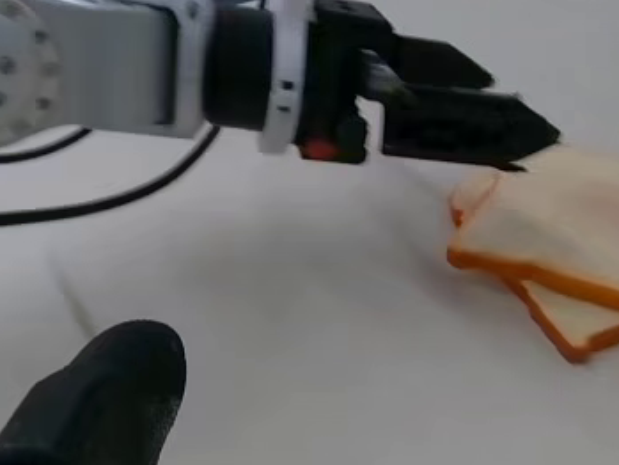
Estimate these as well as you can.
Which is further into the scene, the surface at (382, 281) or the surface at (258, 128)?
The surface at (382, 281)
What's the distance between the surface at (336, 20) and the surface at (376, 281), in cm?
Approx. 12.3 centimeters
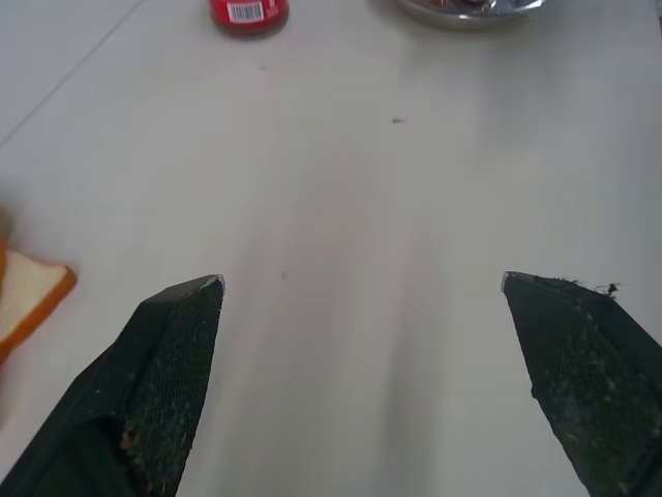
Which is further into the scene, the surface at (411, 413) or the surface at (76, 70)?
The surface at (76, 70)
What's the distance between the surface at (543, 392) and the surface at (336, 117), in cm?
Approx. 18.1 centimeters
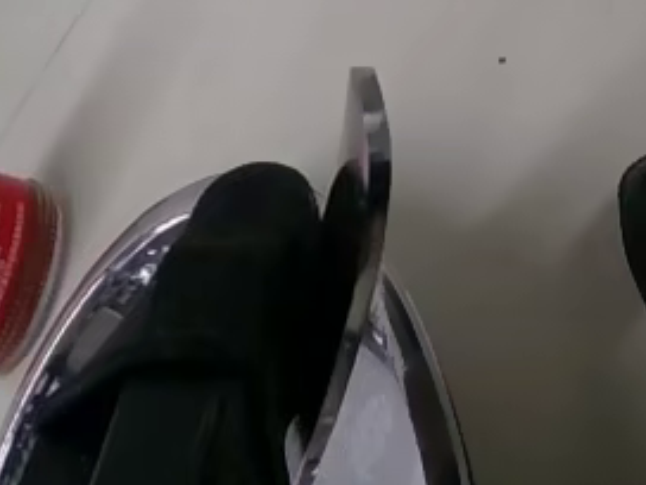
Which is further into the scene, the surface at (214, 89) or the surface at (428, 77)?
The surface at (214, 89)
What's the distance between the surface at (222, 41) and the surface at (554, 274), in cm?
Approx. 12.9 centimeters
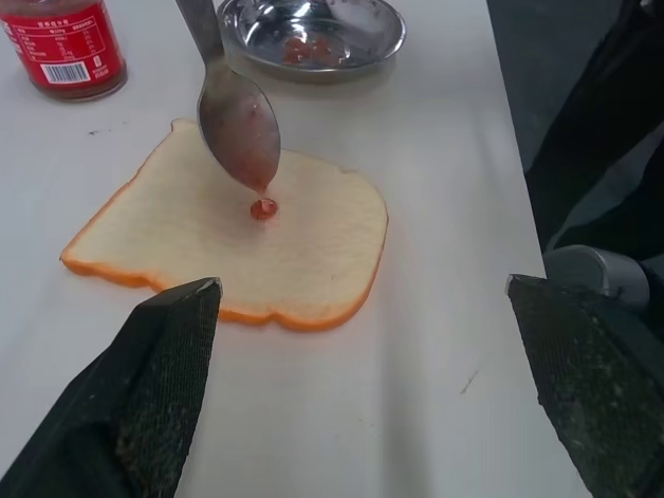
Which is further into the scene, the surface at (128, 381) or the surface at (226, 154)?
The surface at (226, 154)
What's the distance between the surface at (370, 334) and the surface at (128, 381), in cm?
Approx. 12.7 centimeters
